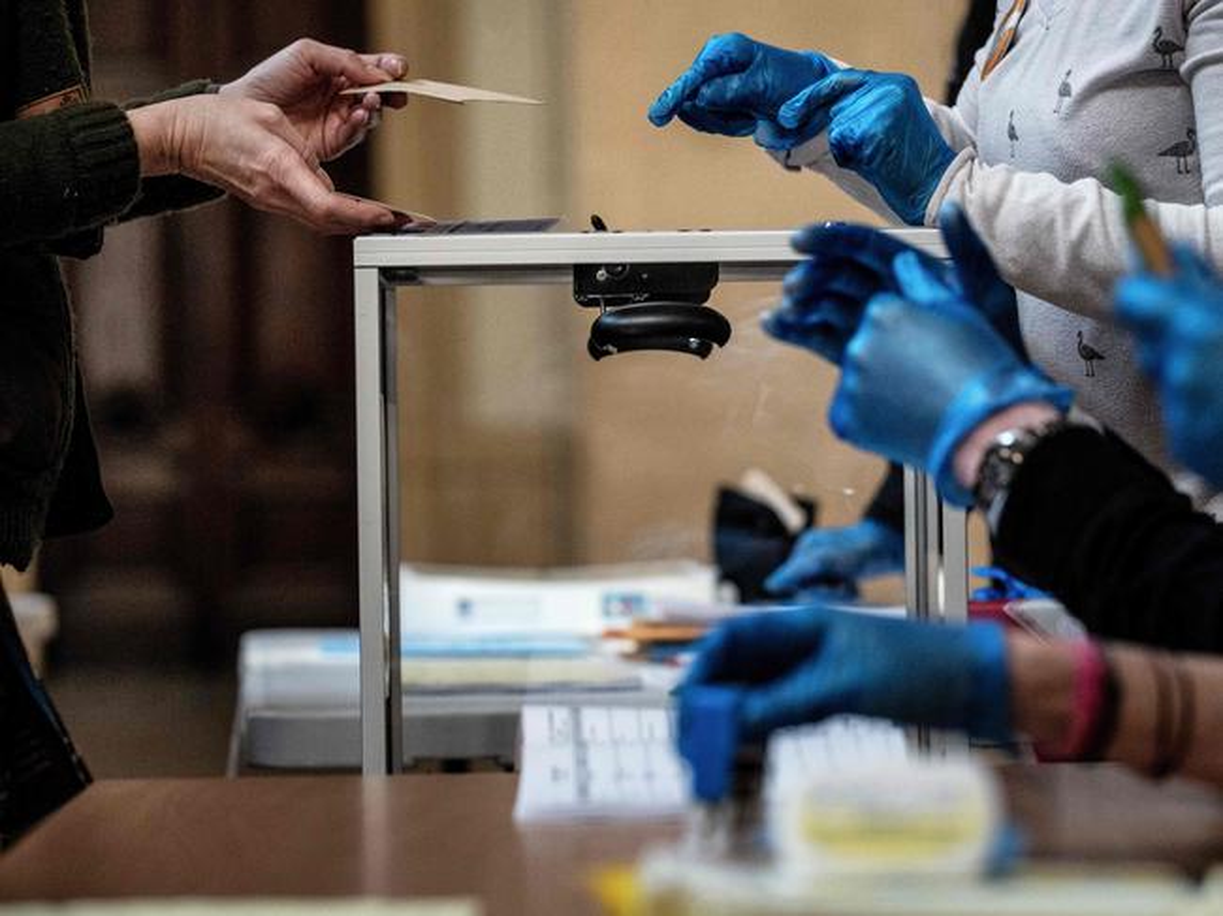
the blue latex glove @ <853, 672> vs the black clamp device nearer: The blue latex glove.
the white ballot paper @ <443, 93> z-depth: 182 centimetres.
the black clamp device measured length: 11 centimetres.
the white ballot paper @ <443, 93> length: 14 centimetres.
